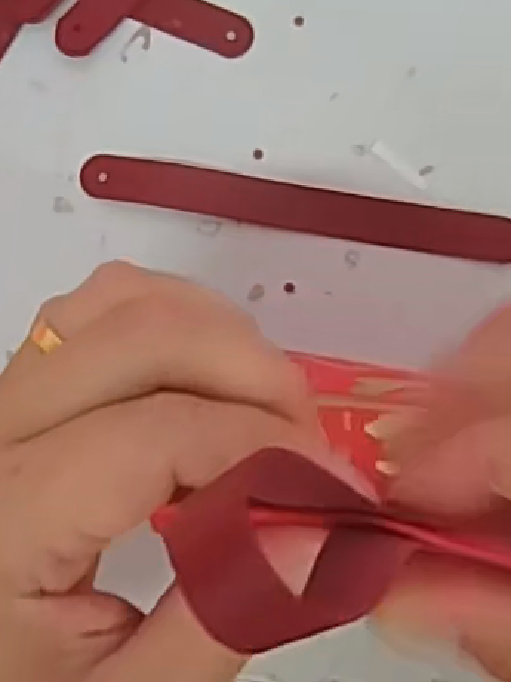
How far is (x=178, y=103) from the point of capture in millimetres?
269

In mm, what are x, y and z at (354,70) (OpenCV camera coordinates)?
(30, -82, 264)

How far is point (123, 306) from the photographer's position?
0.168m

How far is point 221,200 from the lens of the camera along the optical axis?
268 millimetres

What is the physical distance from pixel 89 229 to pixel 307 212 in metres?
0.066

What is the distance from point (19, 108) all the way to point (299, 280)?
10.3cm

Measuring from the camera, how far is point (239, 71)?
268 millimetres

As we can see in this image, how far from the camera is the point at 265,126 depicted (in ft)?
0.875

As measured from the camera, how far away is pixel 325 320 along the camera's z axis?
265 mm

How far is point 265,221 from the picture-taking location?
0.877 feet

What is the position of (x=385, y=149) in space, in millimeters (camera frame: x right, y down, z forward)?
(39, -57, 263)

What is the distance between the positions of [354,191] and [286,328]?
45 mm

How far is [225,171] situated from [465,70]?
78 millimetres

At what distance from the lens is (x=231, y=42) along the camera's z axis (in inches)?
10.51

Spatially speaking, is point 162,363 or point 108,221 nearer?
point 162,363

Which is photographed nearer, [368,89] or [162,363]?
[162,363]

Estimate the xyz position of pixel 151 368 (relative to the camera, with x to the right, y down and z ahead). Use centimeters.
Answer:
(-1.8, 0.4, 15.9)

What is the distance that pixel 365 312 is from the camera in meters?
0.264

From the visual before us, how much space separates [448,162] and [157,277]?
122mm

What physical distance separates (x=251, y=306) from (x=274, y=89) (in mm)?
66

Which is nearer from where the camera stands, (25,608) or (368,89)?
(25,608)
